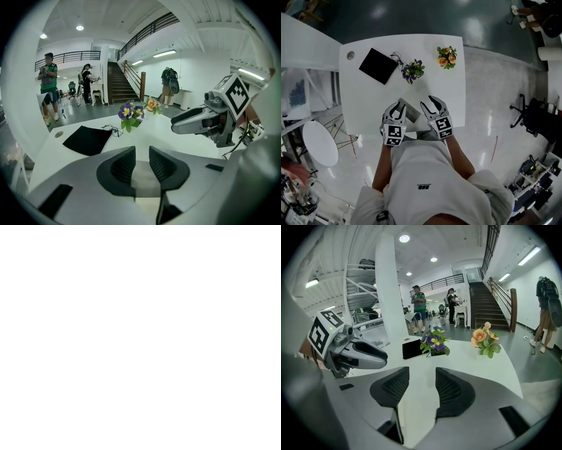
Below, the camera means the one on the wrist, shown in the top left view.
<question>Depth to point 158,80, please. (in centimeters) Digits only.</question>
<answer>330.4</answer>
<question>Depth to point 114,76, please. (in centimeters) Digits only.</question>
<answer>333.7</answer>
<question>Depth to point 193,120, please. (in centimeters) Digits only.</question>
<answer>11.5</answer>
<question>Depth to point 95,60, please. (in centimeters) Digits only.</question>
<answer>361.2</answer>
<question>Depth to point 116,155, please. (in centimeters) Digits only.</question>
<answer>7.0</answer>
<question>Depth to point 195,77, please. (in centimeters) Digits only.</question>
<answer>191.6</answer>
